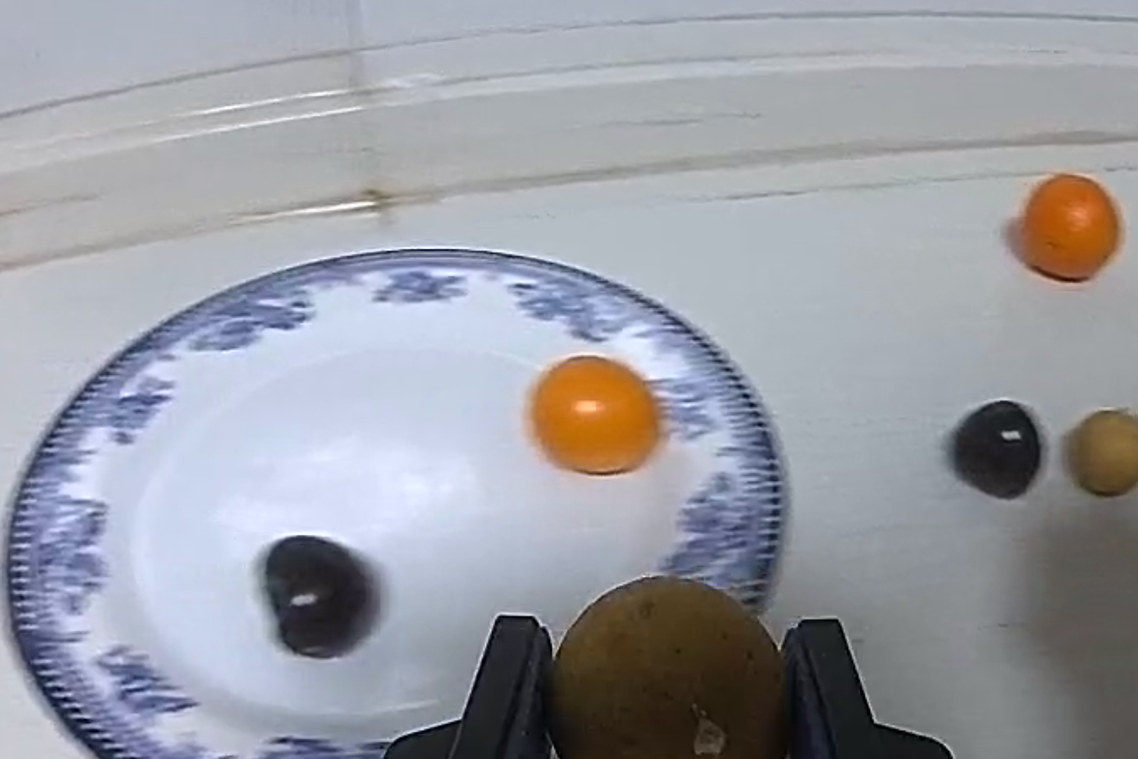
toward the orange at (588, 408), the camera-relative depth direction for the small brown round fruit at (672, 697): farther
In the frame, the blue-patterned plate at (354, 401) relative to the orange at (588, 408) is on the left.
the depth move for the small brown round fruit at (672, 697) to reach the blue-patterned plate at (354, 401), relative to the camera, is farther
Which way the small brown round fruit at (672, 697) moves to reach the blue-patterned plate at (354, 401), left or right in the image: left.
